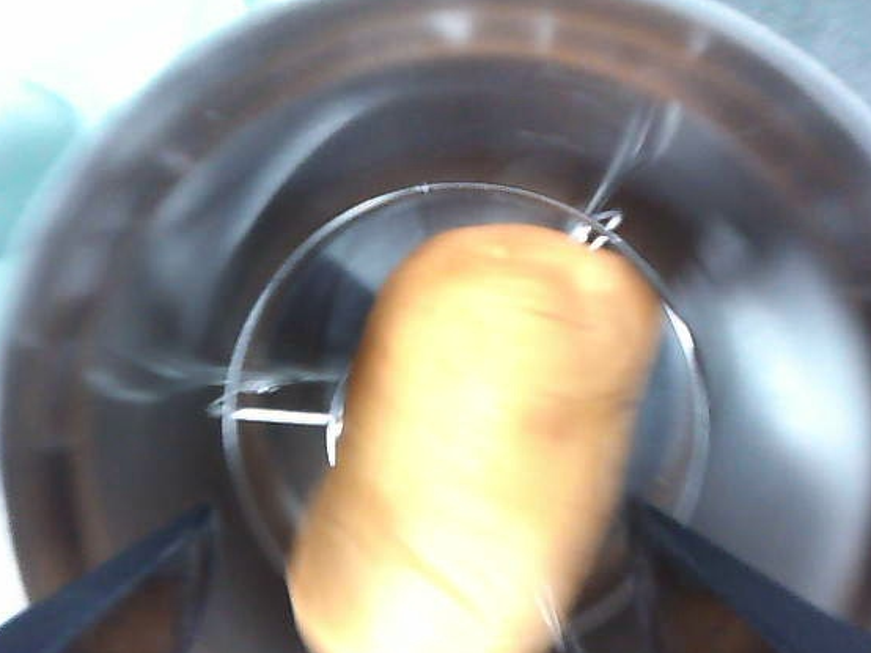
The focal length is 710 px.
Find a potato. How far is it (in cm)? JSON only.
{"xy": [480, 463], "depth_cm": 11.8}
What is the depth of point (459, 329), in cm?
11.8
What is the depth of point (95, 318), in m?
0.123
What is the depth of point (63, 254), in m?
0.114
